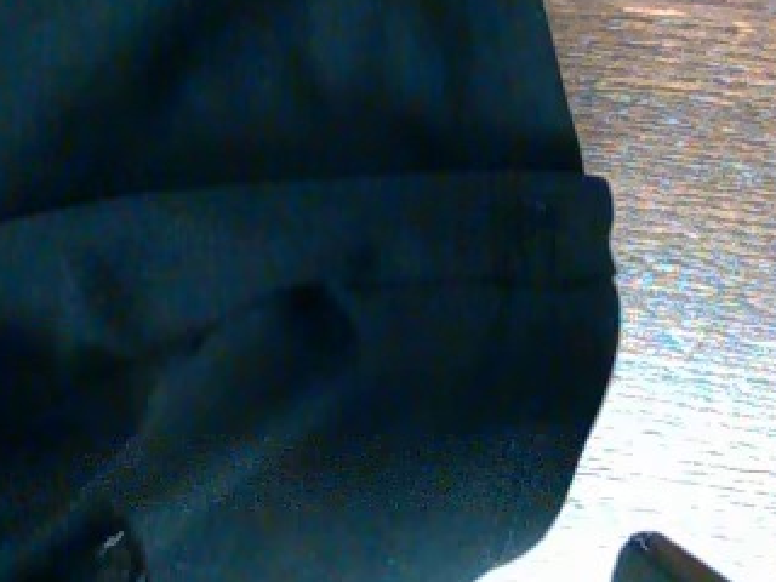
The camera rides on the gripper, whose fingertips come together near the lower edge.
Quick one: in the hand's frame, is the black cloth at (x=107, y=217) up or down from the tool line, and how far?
The gripper should go 2.8 centimetres up.
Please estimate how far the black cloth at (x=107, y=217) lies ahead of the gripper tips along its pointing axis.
4.9 centimetres in the pointing direction.
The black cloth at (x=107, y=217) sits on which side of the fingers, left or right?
Left.
